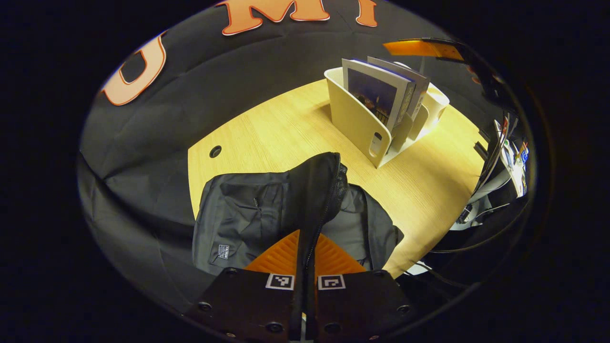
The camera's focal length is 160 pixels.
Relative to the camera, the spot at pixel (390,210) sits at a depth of 30.6 centimetres.
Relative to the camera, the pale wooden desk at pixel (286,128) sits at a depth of 46.4 centimetres.
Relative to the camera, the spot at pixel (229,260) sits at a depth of 23.9 centimetres.
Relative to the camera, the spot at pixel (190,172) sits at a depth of 45.7 centimetres.
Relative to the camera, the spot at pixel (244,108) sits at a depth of 51.9 centimetres.
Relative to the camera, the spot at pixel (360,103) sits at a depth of 26.5 centimetres.
